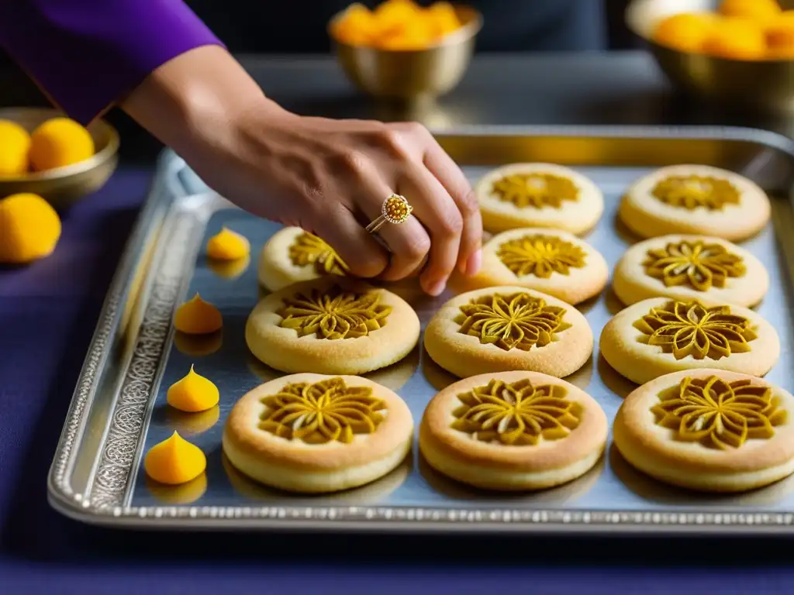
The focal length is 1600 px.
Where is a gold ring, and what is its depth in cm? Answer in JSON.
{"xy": [391, 212], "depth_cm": 70.5}
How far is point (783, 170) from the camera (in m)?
0.876
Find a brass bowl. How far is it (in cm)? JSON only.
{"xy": [411, 64], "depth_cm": 91.0}
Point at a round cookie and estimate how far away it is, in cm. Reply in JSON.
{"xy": [318, 432], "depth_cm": 64.6}
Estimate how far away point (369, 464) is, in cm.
63.5
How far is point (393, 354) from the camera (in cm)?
71.4
